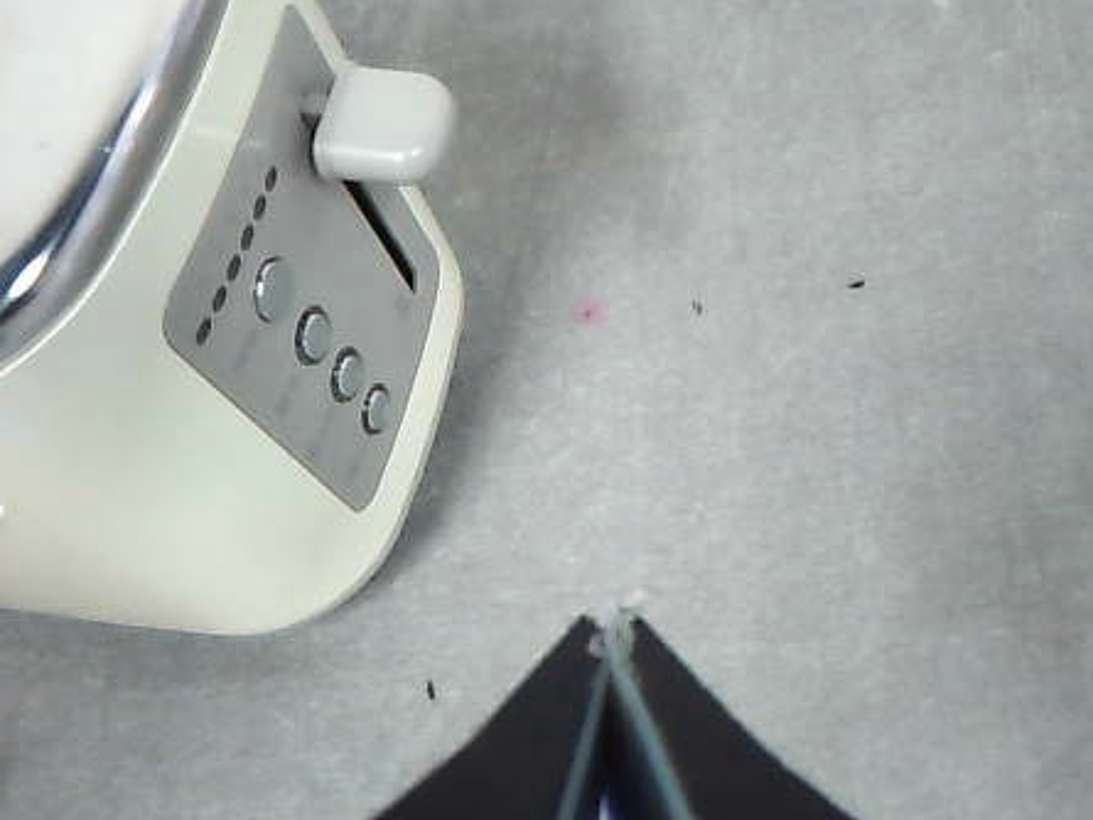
Give me the width of the grey lever button, please. Use centimeters. Number only.
2.9
What is the distance between the camera and the grey lever button? Use centimeters. Number only.
24.5
